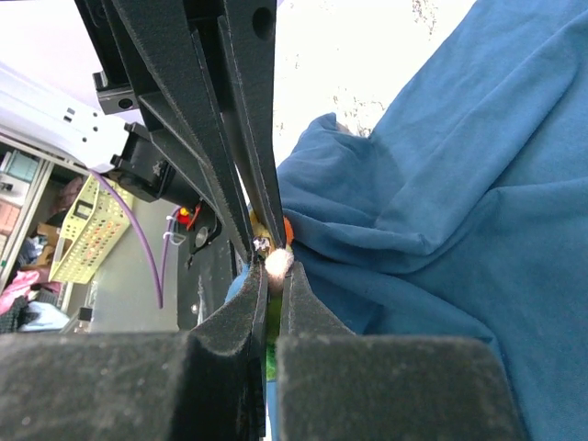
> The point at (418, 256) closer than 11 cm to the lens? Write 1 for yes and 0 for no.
0
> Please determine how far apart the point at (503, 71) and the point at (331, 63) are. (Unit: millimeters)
About 219 mm apart.
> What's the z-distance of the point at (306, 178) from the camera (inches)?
9.6 in.
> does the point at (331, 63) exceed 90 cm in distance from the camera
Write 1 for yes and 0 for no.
0
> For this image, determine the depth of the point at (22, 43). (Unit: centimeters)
The depth is 60.7 cm.
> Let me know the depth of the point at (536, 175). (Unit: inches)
8.3 in, roughly.
